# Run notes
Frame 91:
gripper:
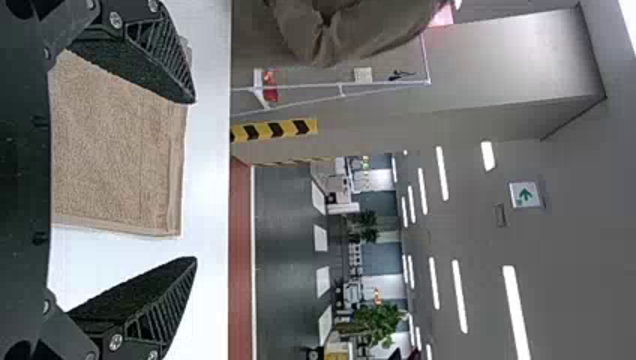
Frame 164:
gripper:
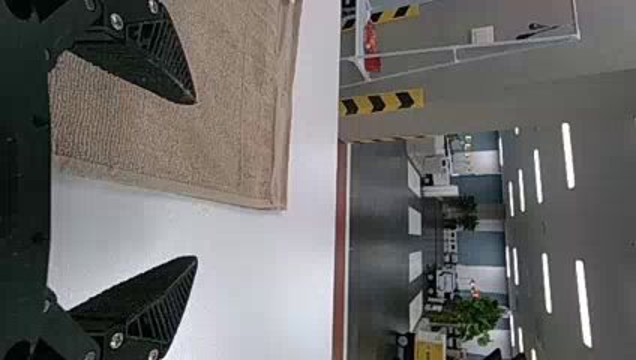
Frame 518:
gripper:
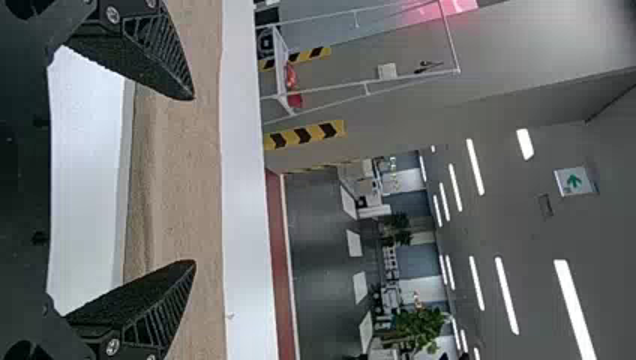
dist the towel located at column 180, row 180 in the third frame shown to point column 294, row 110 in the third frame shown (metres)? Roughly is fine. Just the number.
2.0
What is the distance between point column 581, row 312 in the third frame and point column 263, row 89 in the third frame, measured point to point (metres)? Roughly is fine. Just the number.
3.7
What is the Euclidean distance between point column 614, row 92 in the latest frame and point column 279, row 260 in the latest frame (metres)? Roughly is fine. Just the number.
2.8
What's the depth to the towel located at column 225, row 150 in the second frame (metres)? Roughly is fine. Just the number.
0.3
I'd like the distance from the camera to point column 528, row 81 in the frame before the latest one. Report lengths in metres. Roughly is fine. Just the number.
1.8
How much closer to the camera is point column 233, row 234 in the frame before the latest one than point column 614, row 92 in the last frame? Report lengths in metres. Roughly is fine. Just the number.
1.8
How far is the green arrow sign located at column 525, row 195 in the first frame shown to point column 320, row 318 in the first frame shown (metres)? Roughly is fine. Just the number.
4.8
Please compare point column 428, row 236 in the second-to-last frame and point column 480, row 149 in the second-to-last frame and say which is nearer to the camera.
point column 428, row 236 in the second-to-last frame
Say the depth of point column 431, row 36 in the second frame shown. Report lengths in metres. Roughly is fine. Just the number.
2.1
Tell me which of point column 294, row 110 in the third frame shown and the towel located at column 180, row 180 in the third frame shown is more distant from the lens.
point column 294, row 110 in the third frame shown
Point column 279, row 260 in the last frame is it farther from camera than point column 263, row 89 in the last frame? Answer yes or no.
Yes
